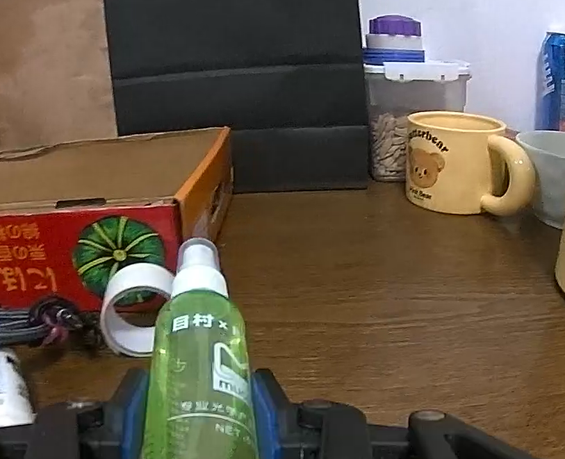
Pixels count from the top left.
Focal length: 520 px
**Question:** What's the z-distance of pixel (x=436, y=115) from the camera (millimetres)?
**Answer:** Approximately 495 mm.

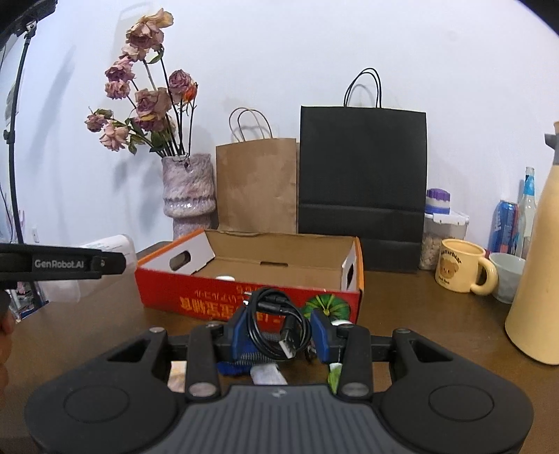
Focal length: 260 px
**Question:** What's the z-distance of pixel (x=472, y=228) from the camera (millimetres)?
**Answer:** Approximately 528 mm.

